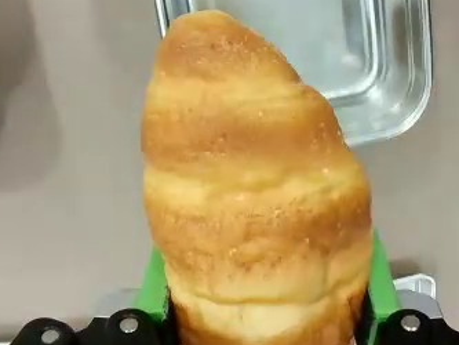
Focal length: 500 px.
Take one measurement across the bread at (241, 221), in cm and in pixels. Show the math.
Actual size ≈ 5.0 cm
Edges: (157, 244), (368, 188)
Size in pixels = √((368 - 157)² + (244 - 188)²) = 218 px
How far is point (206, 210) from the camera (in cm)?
10.0
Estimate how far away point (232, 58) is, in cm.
10.5
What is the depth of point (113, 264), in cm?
30.8
